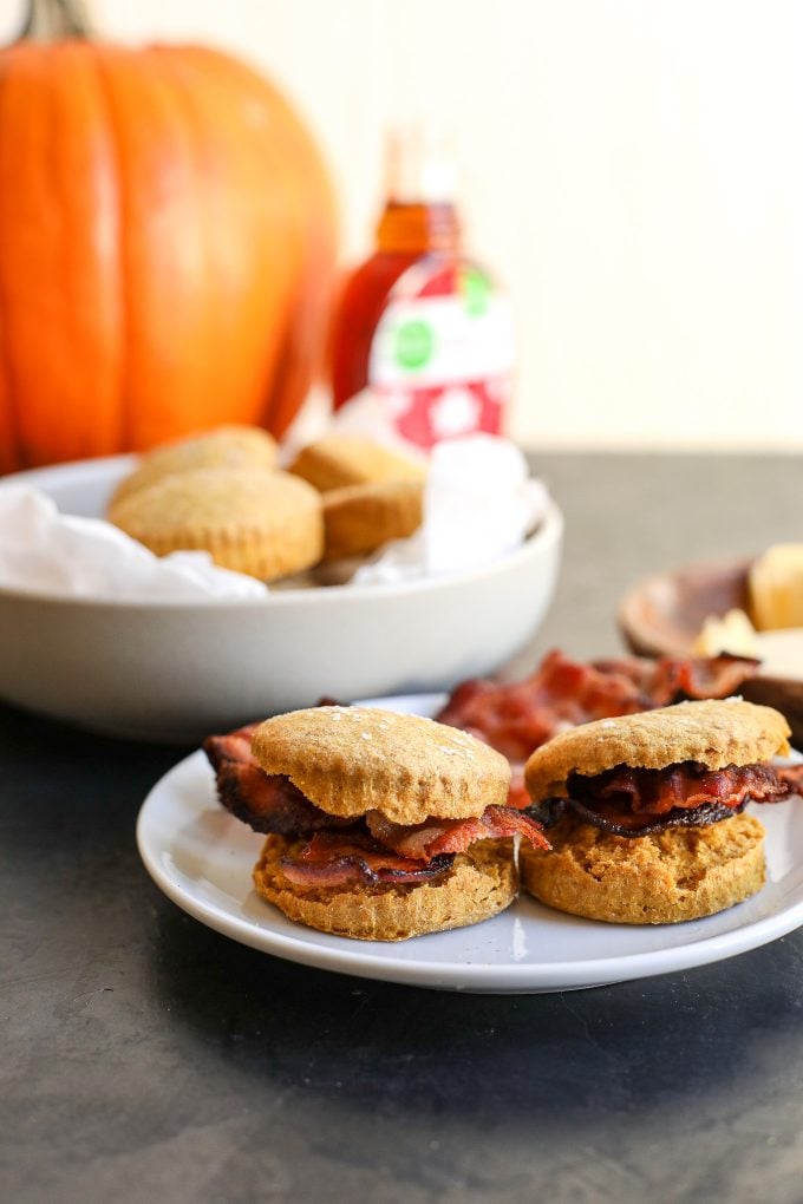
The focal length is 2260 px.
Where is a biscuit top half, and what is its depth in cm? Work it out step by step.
Location: (660, 741)
Opposite edges: (526, 766), (785, 722)
Size in pixels = √((785 − 526)² + (766 − 722)²) = 263 px
Physical size ≈ 6.7 cm
Depth = focal length × physical size / size in pixels = 2260 × 6.7 / 263 = 57.6 cm
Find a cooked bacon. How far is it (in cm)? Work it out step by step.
Location: (582, 697)
Opposite edges: (441, 720), (756, 665)
Size in pixels = √((756 − 441)² + (720 − 665)²) = 320 px
Physical size ≈ 10.2 cm
Depth = focal length × physical size / size in pixels = 2260 × 10.2 / 320 = 72.0 cm
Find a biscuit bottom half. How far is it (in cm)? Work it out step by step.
Location: (396, 903)
Opposite edges: (266, 898), (514, 891)
Size in pixels = √((514 − 266)² + (898 − 891)²) = 248 px
Physical size ≈ 6.2 cm
Depth = focal length × physical size / size in pixels = 2260 × 6.2 / 248 = 56.5 cm
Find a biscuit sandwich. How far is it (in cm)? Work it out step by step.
Location: (374, 819)
Opposite edges: (213, 766), (514, 866)
Size in pixels = √((514 − 213)² + (866 − 766)²) = 317 px
Physical size ≈ 8.0 cm
Depth = focal length × physical size / size in pixels = 2260 × 8.0 / 317 = 57.0 cm
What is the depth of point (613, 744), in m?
0.57
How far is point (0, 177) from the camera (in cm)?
105.1
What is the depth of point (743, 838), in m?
0.59
